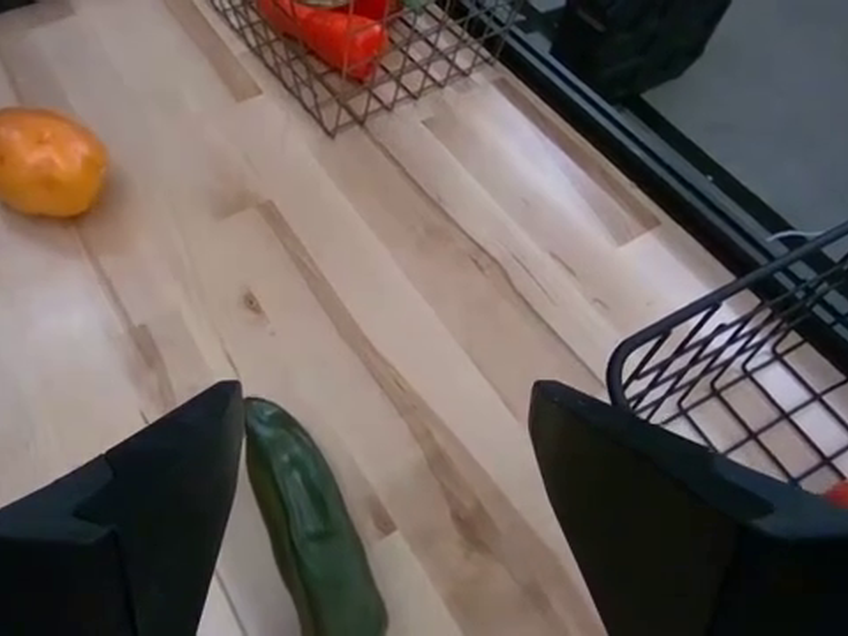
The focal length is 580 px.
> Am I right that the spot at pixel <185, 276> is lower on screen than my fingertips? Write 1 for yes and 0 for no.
0.
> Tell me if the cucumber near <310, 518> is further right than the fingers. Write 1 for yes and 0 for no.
0
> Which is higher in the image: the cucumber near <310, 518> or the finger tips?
In the image, the finger tips appear higher than the cucumber near <310, 518>.
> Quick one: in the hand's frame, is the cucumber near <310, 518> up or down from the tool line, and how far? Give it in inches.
Go 4.7 in down.
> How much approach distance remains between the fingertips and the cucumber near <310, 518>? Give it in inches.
Close to 4.4 in.
